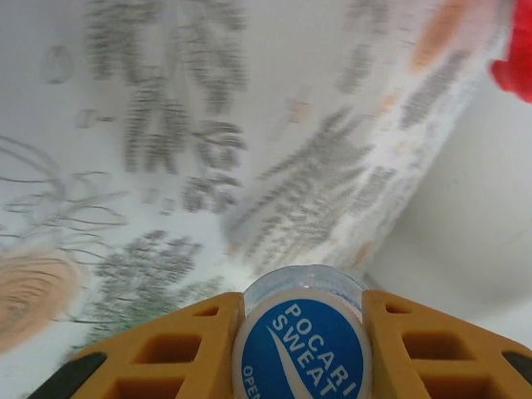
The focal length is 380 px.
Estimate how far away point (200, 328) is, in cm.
7.2
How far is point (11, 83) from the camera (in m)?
0.061
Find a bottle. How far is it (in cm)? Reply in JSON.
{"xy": [301, 346], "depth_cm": 7.1}
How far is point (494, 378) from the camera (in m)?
0.055
